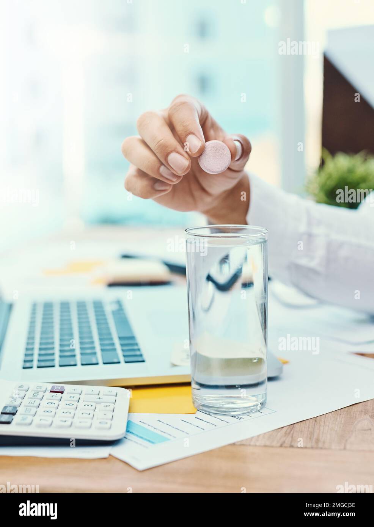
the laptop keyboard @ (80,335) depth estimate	75.8 centimetres
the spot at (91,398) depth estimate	59.2 centimetres
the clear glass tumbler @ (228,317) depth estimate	59.0 centimetres
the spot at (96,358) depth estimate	68.6 centimetres
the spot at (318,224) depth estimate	88.7 centimetres
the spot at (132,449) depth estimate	54.6 centimetres
